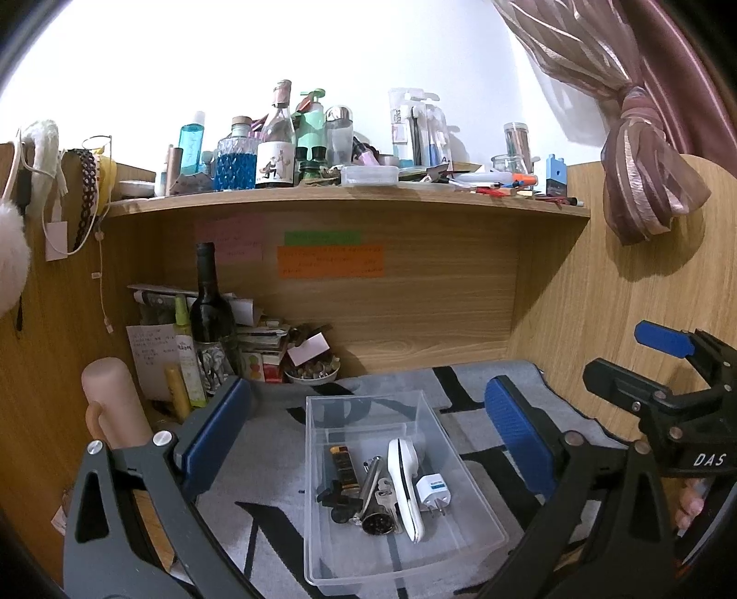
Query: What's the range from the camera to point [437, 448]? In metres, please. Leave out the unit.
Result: 0.299
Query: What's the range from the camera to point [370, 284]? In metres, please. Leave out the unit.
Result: 0.560
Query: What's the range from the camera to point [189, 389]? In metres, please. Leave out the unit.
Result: 0.383
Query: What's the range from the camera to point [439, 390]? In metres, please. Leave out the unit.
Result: 0.502
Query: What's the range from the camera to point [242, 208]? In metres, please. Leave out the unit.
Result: 0.349
